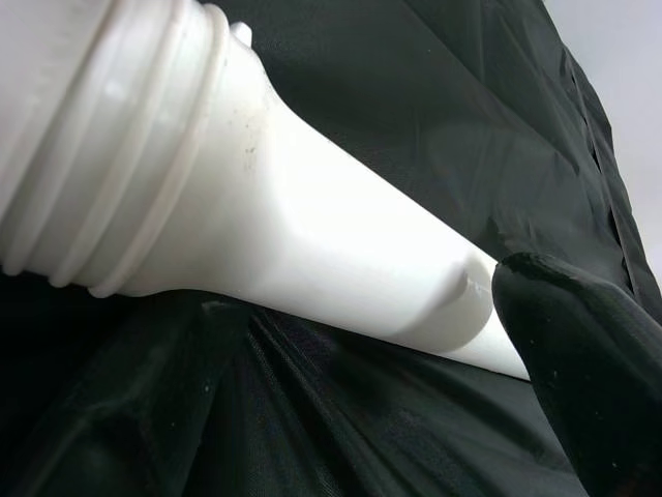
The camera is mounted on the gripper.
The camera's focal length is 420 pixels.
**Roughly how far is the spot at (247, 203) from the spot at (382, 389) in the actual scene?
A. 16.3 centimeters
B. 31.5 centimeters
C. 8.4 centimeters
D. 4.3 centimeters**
C.

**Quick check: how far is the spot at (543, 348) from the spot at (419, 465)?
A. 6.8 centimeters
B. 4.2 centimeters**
A.

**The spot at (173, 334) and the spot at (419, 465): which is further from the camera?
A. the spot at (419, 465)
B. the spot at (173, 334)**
A.

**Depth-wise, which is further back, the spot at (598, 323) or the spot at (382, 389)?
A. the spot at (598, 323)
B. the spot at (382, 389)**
B.

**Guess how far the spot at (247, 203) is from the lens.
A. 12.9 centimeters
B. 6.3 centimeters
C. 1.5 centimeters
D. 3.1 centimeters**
B.

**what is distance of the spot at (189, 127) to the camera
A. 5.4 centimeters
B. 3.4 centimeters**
A.

